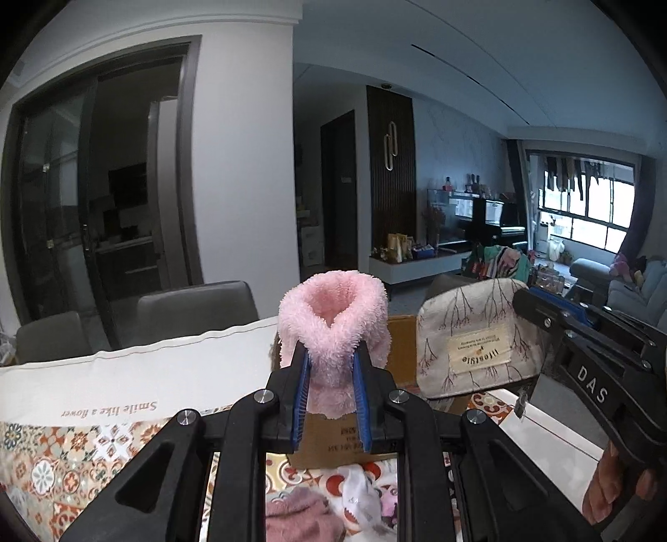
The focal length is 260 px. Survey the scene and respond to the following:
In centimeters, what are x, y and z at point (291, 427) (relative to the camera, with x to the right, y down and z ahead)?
(-1.2, 4.3, 6.7)

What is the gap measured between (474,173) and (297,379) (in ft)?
13.427

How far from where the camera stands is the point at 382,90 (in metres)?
2.189

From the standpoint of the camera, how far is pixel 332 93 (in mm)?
2424

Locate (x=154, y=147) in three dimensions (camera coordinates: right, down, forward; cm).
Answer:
(-109.1, -84.8, 114.4)

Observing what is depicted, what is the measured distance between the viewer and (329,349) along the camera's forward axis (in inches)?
4.51

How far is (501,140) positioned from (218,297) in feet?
16.273

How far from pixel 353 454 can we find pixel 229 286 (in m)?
0.555

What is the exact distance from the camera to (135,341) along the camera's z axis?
1.842m

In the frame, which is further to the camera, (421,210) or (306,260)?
(306,260)

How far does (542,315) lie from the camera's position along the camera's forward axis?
117 millimetres

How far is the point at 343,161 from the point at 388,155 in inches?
27.36

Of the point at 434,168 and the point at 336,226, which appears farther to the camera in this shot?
the point at 336,226

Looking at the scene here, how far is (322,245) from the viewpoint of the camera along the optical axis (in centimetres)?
374.0

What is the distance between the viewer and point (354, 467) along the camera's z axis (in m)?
0.254

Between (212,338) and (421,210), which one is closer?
(212,338)

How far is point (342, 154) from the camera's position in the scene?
2.885m

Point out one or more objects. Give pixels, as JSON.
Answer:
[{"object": "fluffy pink band", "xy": [334, 329]}, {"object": "table", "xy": [62, 459]}]
